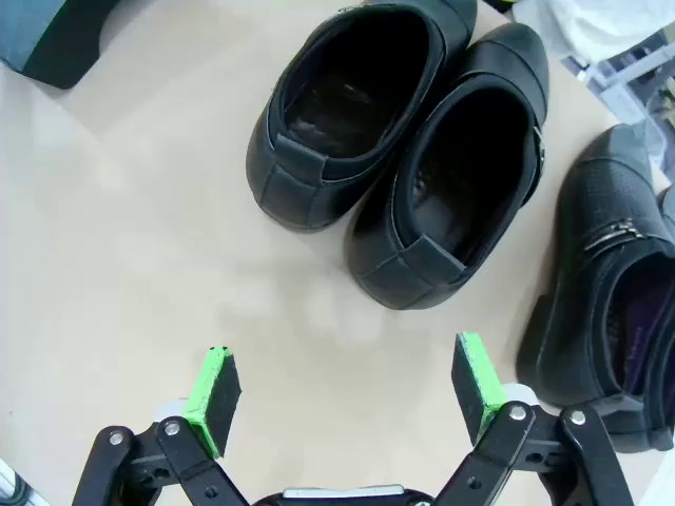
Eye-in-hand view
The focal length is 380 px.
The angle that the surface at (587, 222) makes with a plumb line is 13°.
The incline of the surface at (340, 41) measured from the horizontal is 89°.
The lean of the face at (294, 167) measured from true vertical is 25°.
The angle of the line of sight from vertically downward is 10°.
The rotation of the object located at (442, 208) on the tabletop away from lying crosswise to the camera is 56°.
